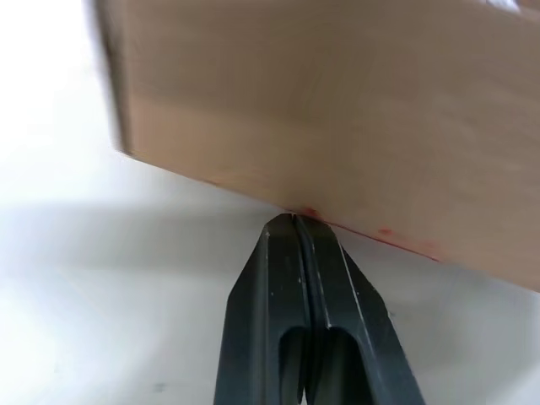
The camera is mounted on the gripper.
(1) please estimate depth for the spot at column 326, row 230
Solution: 7.3 centimeters.
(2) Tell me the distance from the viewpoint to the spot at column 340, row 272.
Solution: 6.6 centimeters.
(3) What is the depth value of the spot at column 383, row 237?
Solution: 8.2 centimeters.
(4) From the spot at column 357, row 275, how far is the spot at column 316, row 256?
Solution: 0.9 centimeters.
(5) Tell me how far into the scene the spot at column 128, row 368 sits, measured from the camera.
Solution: 8.0 centimeters.
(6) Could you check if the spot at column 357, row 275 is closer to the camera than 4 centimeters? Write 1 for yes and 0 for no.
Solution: 0
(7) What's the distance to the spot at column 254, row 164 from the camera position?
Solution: 7.0 centimeters.
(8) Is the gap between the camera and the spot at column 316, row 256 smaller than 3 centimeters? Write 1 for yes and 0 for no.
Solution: 0
